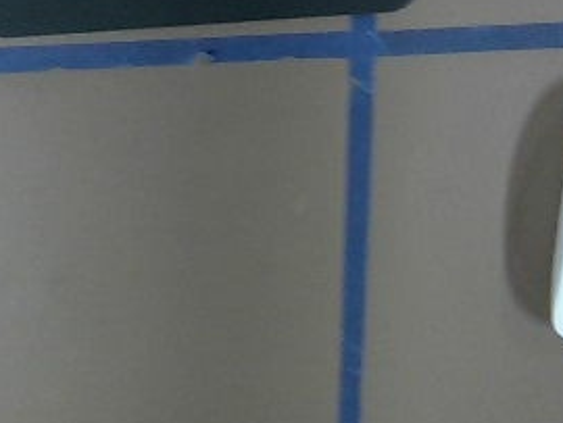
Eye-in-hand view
**From the camera, how far is the surface at (x=307, y=151)?**
38.2 centimetres

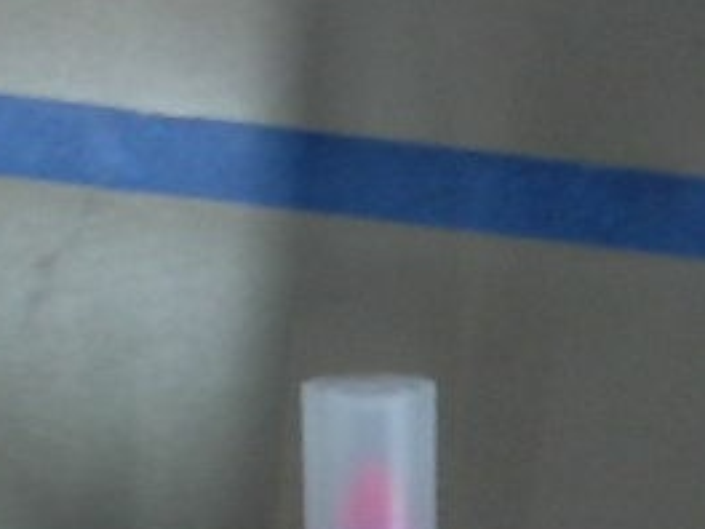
**From the camera, how far is the surface at (x=679, y=516)?**
16.5 centimetres

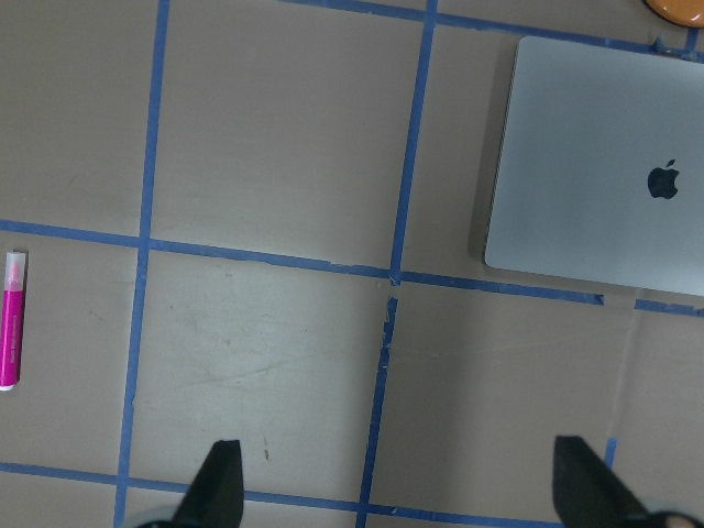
**From the camera, how far is the surface at (x=187, y=119)?**
47.3 centimetres

